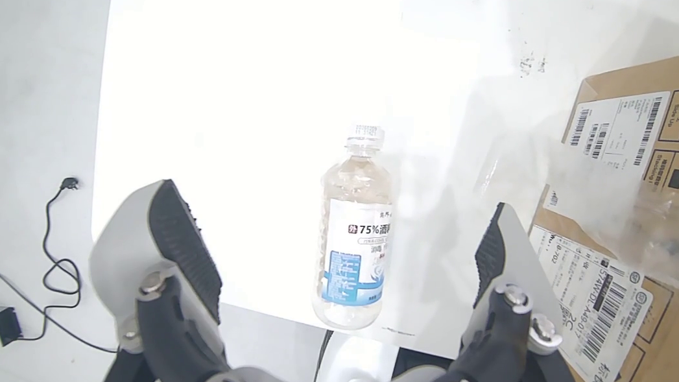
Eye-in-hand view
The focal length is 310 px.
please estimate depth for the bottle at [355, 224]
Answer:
From the lens, the bottle at [355, 224] is about 25.4 centimetres away.
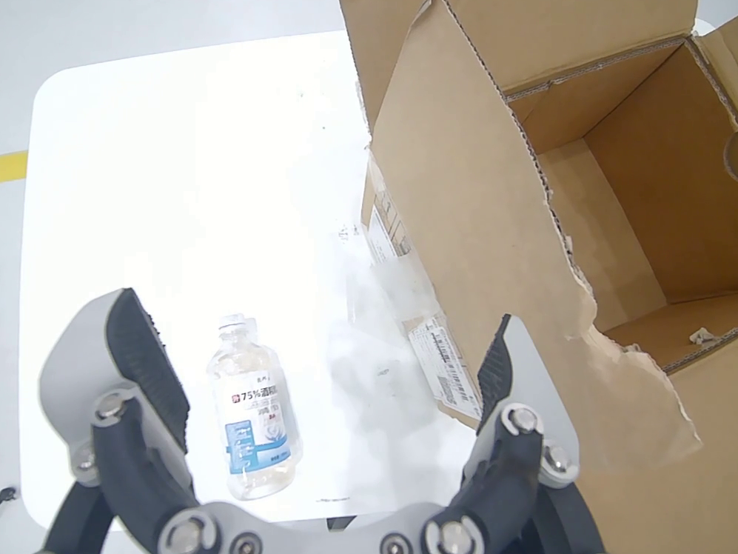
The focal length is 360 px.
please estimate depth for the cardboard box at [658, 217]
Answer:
From the lens, the cardboard box at [658, 217] is about 37.2 centimetres away.
